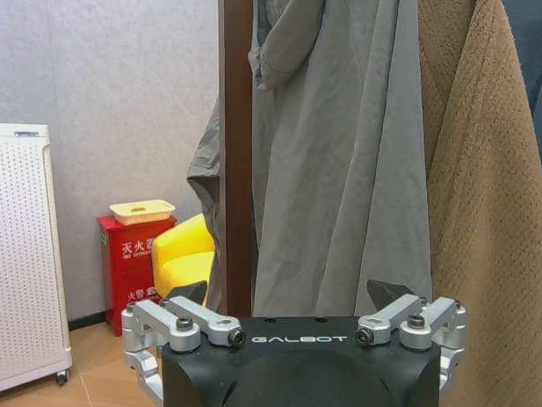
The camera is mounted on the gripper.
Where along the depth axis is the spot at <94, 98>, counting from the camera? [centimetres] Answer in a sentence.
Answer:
In this image, the depth of the spot at <94, 98> is roughly 174 centimetres.
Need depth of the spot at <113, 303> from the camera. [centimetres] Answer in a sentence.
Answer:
The spot at <113, 303> is at a depth of 162 centimetres.
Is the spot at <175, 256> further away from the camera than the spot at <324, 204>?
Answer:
Yes.
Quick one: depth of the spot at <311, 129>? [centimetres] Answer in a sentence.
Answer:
The range from the camera to the spot at <311, 129> is 29 centimetres.
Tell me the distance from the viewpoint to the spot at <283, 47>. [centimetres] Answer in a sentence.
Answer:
The camera sees the spot at <283, 47> at a depth of 29 centimetres.
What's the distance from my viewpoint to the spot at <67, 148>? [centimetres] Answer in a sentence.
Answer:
Judging by eye, the spot at <67, 148> is 170 centimetres from the camera.
